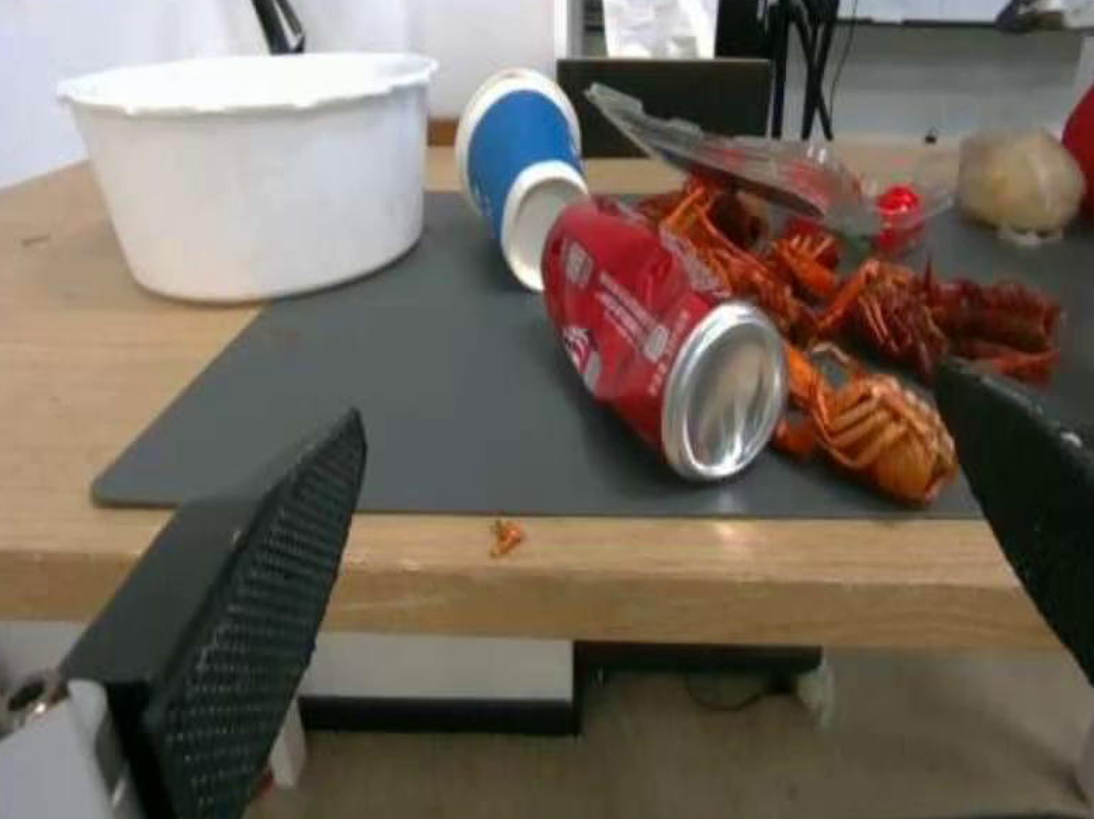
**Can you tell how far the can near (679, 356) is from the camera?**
9.5 inches.

